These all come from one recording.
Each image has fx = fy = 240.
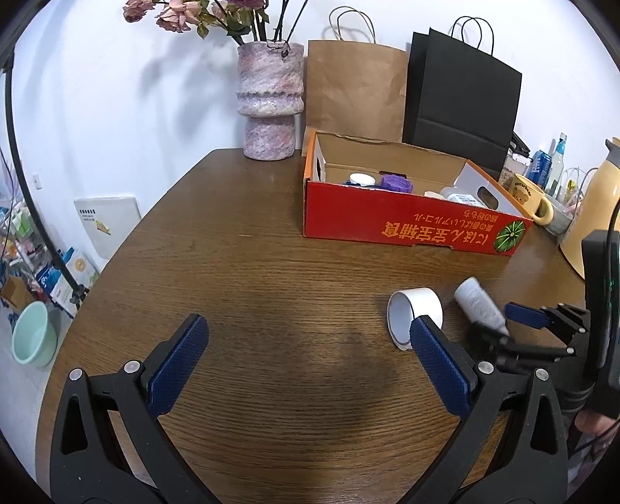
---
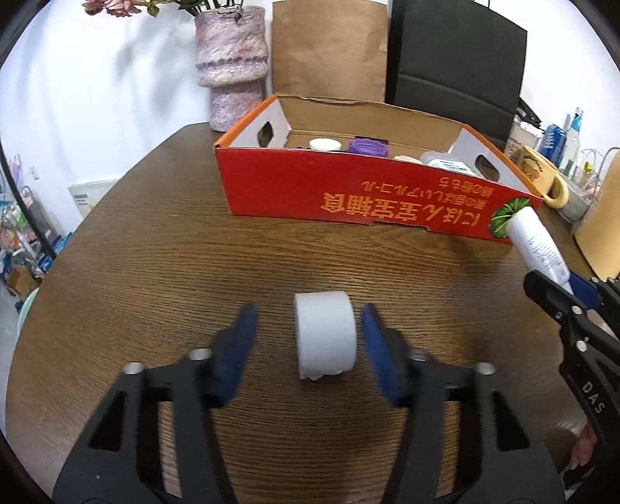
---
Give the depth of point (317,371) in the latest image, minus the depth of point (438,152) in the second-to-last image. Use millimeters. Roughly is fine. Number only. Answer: -289
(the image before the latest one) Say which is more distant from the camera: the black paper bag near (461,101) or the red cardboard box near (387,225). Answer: black paper bag
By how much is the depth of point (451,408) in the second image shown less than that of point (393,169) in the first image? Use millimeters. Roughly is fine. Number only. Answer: 323
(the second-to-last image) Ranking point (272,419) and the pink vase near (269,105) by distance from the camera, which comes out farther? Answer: pink vase near (269,105)
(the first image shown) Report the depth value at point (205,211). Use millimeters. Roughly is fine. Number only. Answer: 300
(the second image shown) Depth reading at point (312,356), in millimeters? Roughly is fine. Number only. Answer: 97
